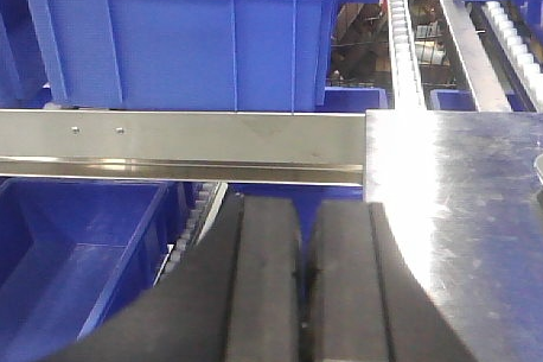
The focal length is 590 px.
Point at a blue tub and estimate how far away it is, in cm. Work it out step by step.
Pixel: (174, 5)
Opposite edges: (29, 0), (336, 7)
Size in pixels = √((336 - 29)² + (7 - 0)²) = 307 px
Real size ≈ 31.8 cm
Distance = focal length · real size / size in pixels = 590 · 31.8 / 307 = 61.1 cm
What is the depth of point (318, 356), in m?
0.077
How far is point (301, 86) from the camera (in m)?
0.639
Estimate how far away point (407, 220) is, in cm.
42.0
